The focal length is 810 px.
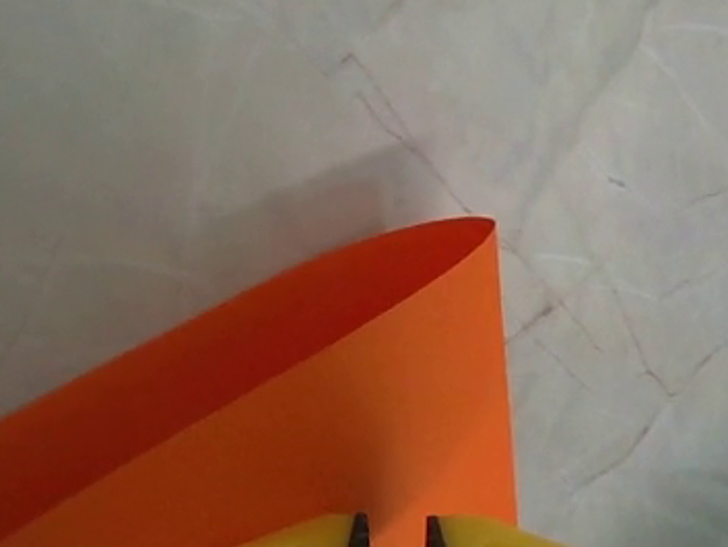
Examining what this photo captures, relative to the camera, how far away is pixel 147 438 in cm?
7.4

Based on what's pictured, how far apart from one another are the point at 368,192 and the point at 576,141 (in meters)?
0.040

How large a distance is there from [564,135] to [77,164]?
7.0 centimetres

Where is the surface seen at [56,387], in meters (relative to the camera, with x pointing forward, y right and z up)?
(0.076, -0.028, -0.010)

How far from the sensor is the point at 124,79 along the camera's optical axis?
0.231ft

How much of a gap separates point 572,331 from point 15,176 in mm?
92

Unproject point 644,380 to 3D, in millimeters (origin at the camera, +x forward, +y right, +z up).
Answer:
(156, 55, -21)

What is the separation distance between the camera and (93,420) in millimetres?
74

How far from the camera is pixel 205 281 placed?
3.26 inches

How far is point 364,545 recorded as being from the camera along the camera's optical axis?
0.083m

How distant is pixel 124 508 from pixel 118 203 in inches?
1.06

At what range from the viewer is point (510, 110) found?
105 mm

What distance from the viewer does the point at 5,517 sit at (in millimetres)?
69

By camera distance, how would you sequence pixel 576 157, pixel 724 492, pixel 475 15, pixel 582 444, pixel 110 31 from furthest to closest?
pixel 724 492 > pixel 582 444 > pixel 576 157 > pixel 475 15 > pixel 110 31

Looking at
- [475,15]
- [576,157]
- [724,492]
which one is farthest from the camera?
[724,492]

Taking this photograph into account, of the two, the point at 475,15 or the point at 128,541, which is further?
the point at 475,15

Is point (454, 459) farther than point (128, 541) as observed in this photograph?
Yes

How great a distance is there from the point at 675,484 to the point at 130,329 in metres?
0.147

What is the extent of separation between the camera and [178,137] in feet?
0.248

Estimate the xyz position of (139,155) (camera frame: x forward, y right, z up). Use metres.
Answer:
(0.074, -0.020, 0.011)

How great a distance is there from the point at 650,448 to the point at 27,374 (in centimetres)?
13.4

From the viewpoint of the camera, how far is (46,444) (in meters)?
0.072

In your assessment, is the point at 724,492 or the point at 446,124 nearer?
the point at 446,124
